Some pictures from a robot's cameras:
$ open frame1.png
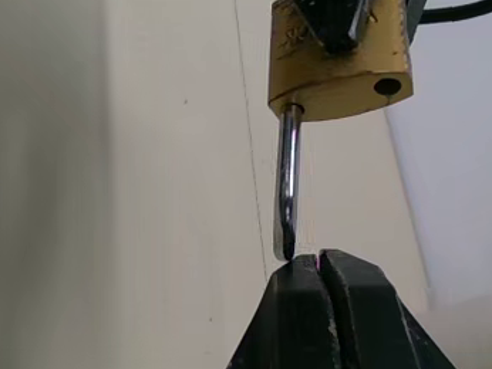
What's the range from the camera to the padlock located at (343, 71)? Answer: 10.2 centimetres.
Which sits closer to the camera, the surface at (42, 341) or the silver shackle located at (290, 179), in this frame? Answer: The silver shackle located at (290, 179).
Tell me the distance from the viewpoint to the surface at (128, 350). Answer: 24.3 centimetres.
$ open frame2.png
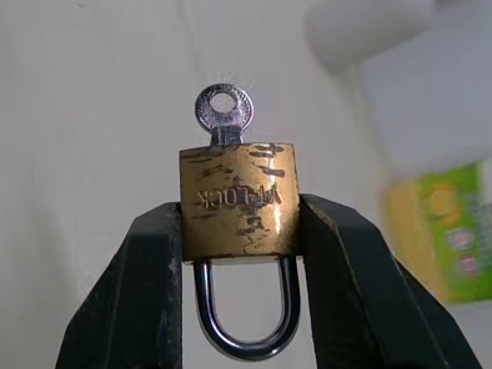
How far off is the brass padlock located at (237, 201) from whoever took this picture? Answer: 9.3 centimetres.
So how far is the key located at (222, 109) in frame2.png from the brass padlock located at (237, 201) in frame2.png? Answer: 2.2 centimetres.
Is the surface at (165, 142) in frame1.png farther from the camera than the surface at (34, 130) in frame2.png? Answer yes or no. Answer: Yes.
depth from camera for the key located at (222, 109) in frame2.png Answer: 10.4 centimetres.
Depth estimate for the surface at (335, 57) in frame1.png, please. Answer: 10.3 centimetres.
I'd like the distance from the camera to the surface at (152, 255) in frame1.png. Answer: 28.2 centimetres.
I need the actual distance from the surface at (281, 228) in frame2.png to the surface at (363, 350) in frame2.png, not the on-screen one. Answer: 3.2 centimetres.
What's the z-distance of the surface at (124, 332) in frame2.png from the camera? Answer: 6.4 centimetres.
